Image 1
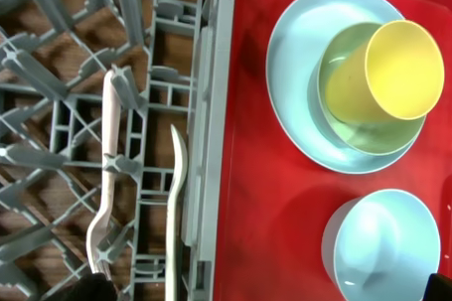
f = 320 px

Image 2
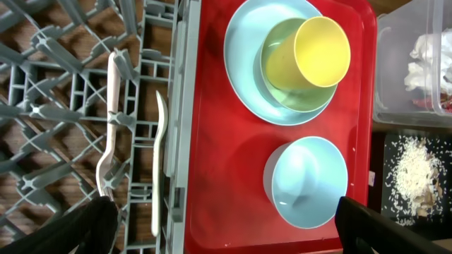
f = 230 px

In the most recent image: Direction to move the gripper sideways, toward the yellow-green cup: right.
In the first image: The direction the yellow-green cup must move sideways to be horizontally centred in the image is left.
